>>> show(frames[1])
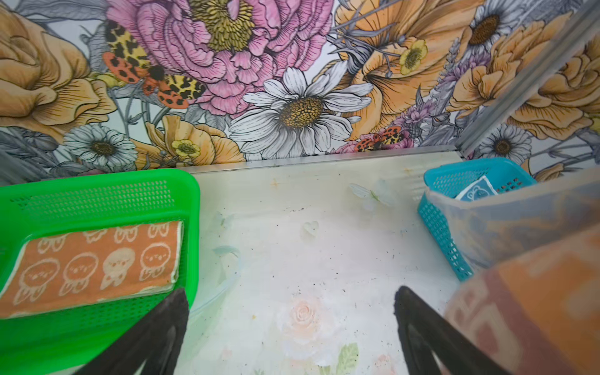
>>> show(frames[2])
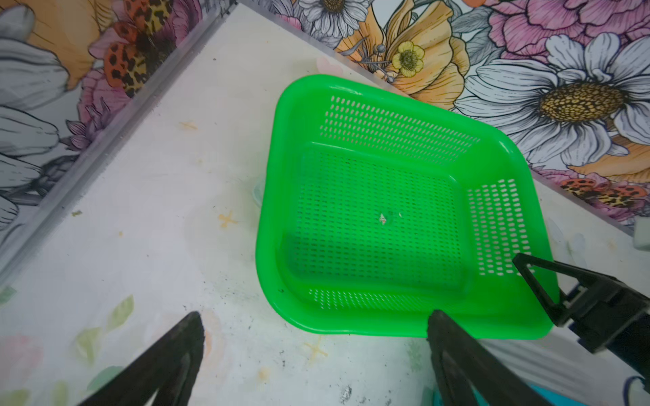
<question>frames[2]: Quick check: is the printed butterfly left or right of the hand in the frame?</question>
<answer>left</answer>
